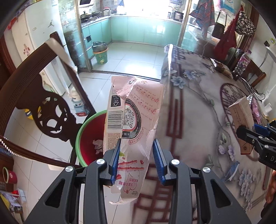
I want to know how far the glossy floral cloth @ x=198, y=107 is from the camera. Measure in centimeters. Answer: About 29.4cm
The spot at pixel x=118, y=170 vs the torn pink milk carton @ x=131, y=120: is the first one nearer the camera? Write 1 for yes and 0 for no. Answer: 1
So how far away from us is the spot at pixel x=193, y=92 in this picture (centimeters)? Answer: About 32.5cm
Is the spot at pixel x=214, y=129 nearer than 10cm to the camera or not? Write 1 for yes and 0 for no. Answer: 0
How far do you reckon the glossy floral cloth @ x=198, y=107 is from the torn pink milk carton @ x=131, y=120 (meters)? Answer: About 0.276m
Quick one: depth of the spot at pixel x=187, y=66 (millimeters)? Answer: About 412mm
